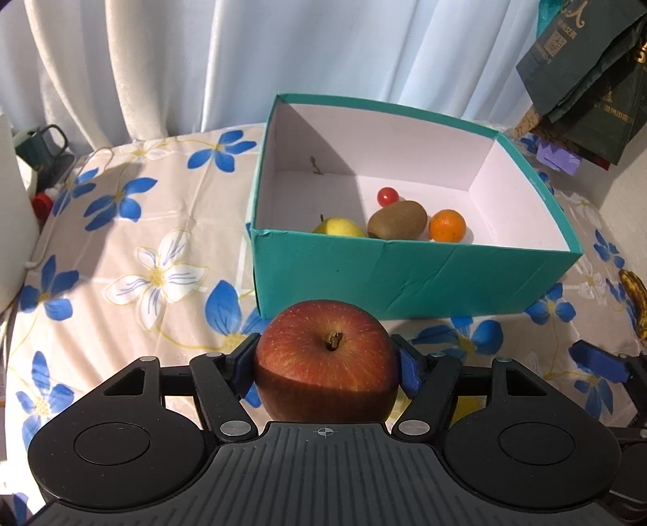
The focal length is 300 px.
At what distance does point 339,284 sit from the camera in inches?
8.13

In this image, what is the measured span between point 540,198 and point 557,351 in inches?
6.87

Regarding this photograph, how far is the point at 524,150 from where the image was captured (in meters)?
0.55

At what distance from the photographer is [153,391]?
0.07 m

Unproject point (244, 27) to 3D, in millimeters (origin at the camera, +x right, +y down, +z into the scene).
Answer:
(-105, -316, 295)

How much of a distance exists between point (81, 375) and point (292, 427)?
0.25 metres

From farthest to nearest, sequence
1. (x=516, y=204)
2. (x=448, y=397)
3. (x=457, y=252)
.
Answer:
(x=516, y=204) > (x=457, y=252) > (x=448, y=397)

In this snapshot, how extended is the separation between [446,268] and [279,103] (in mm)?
238

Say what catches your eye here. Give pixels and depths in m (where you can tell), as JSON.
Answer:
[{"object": "cherry tomato", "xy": [387, 196], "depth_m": 0.332}, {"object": "kiwi", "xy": [397, 221], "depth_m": 0.289}, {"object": "green mug", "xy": [45, 146]}, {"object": "red apple", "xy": [326, 356], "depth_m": 0.100}, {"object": "teal box", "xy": [404, 275], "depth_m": 0.201}, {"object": "yellow pear", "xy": [340, 227], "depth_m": 0.245}]

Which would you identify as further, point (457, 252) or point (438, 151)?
point (438, 151)

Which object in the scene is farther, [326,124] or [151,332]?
[326,124]

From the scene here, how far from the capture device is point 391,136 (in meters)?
0.33

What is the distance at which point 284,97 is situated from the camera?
283 millimetres

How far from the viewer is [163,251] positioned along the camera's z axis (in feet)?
0.90

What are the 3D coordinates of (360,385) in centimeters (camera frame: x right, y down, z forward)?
(1.2, 3.9, 9.5)

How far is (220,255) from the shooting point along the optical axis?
28.3 centimetres

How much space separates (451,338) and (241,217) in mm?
246

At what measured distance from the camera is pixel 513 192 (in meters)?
0.31
